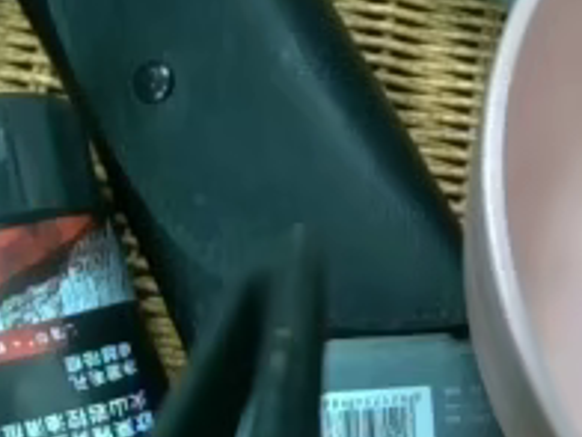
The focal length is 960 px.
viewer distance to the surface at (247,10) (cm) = 23.1
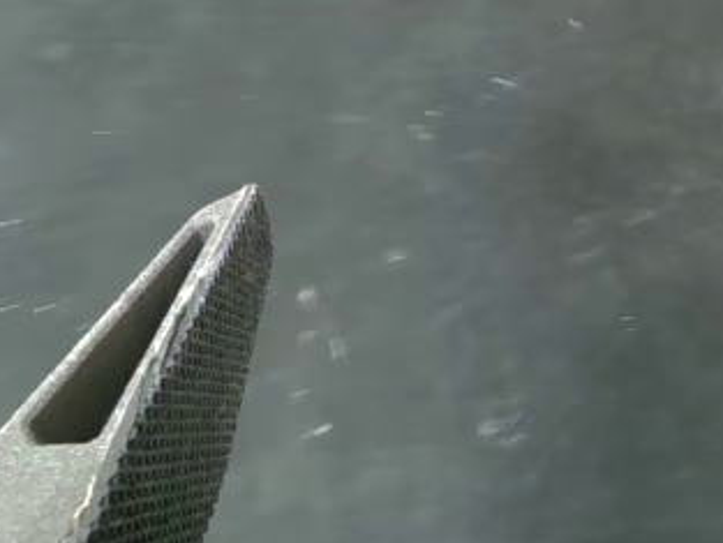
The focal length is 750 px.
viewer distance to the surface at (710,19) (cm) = 30.7
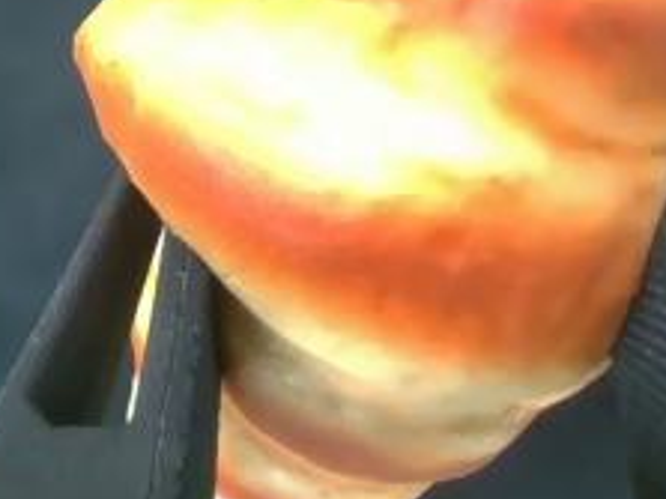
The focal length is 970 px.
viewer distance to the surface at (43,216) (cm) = 24.3
